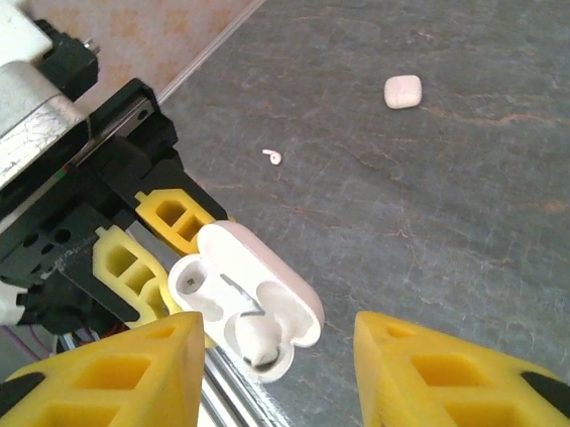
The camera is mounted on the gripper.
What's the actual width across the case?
5.4 centimetres
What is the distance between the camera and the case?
15.1 centimetres
